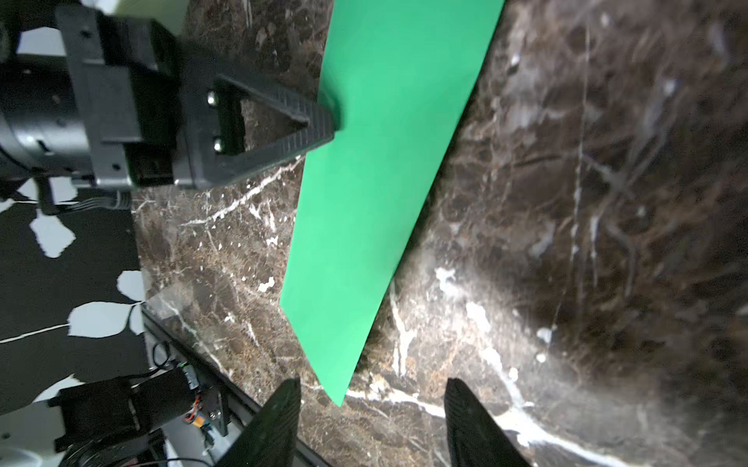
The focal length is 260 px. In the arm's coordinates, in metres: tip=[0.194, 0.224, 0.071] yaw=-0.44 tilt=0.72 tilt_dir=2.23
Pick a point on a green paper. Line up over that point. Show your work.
Green paper: at (406, 49)
Going straight down, the gripper lands at: (443, 322)
Error right in the image ≈ -0.024 m
Error up in the image ≈ 0.135 m
Image right, in the arm's axes = (cos(yaw), sin(yaw)) = (cos(-0.44), sin(-0.44)) = (0.905, -0.426)
Image up, in the arm's axes = (-sin(yaw), cos(yaw)) = (0.426, 0.905)
Move = error right × image right + error up × image up = -0.024 × (0.905, -0.426) + 0.135 × (0.426, 0.905) = (0.036, 0.132) m
Goal = tip + move = (0.194, 0.224) + (0.036, 0.132) = (0.230, 0.356) m
Length of the move = √(0.036² + 0.132²) = 0.137 m
Lined up before the move (within 0.02 m)? 0.137 ≥ 0.02, so no
